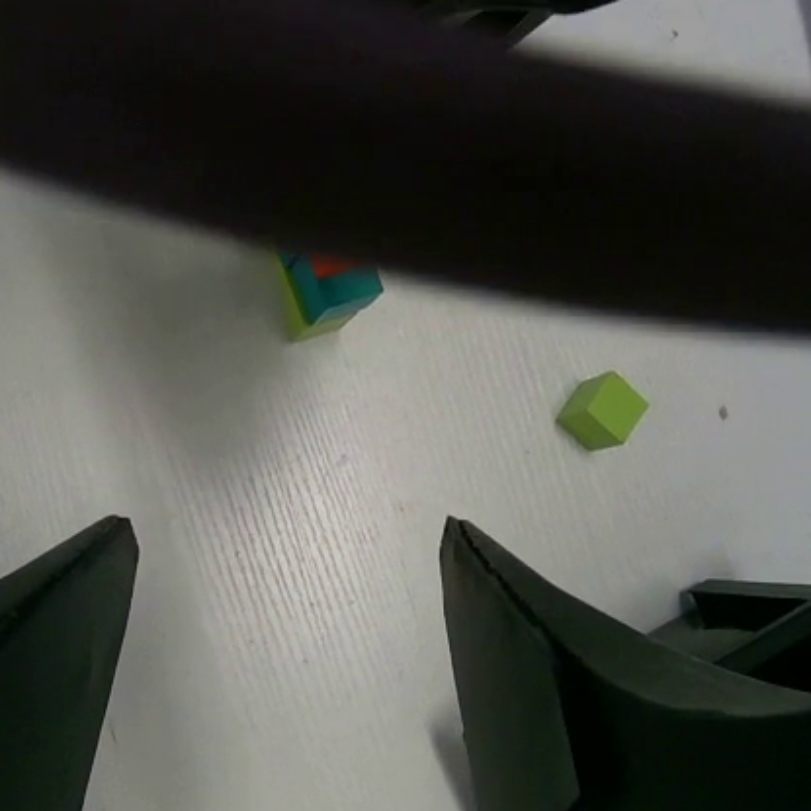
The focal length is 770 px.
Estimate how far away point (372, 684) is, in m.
0.324
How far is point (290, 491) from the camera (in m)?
0.326
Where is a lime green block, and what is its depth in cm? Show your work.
Pixel: (602, 411)
Opposite edges: (577, 441), (628, 384)
Span in pixels = sqrt((628 - 577)**2 + (441 - 384)**2) = 76 px
Actual span ~ 3.4 cm
Depth = focal length * actual span / span in pixels = 770 * 3.4 / 76 = 34.4 cm
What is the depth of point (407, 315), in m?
0.349
